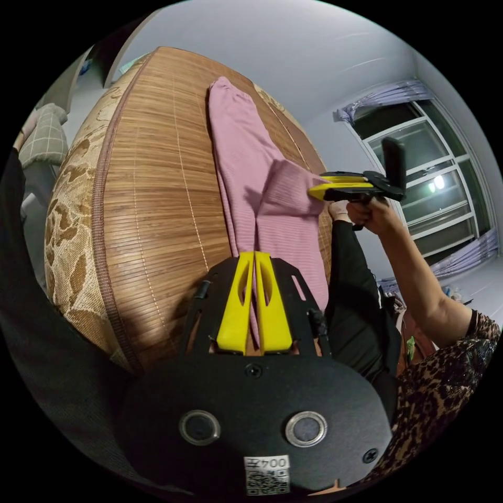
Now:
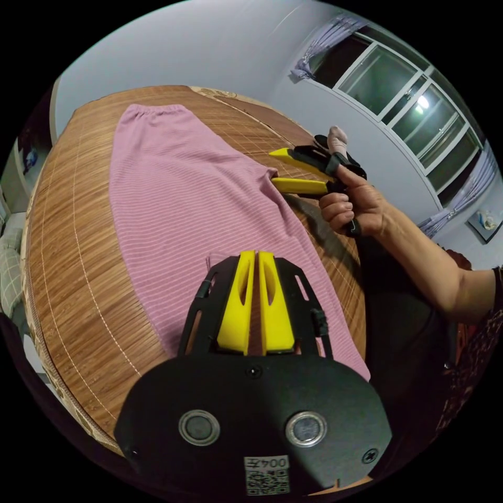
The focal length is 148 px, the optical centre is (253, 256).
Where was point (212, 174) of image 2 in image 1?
[264, 154]
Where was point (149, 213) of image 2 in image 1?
[229, 152]
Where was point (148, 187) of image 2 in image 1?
[230, 138]
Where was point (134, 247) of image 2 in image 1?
[220, 162]
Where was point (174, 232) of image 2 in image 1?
[242, 170]
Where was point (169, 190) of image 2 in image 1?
[241, 147]
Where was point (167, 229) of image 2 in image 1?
[238, 166]
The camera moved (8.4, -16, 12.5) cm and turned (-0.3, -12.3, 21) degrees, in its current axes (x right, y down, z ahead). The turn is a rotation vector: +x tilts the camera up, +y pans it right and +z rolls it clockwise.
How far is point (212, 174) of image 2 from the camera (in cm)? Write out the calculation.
Same point in image 1: (264, 154)
Lens distortion: too large to triangulate
Estimated depth ≈ 27.3 cm
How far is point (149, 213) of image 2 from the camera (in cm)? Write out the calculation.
Same point in image 1: (229, 152)
Lens distortion: too large to triangulate
Estimated depth ≈ 19.1 cm
